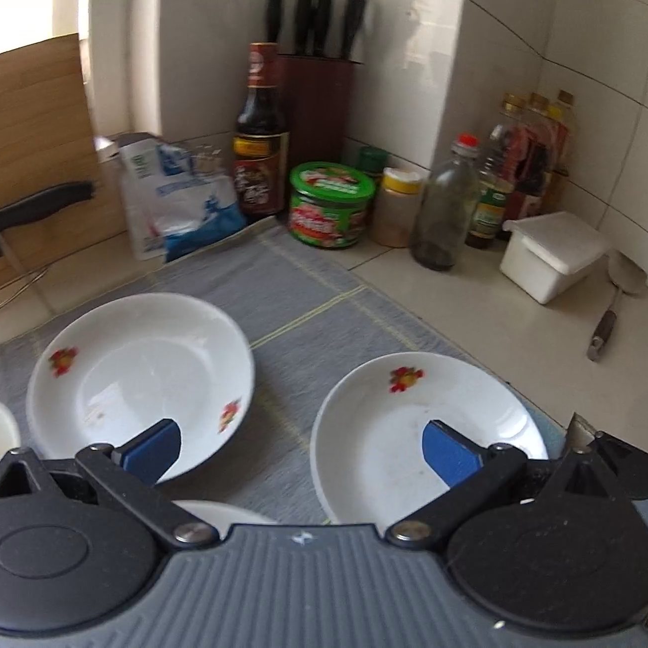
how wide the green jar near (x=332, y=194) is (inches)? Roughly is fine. 4
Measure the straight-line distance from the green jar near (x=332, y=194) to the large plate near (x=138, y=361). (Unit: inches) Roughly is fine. 11
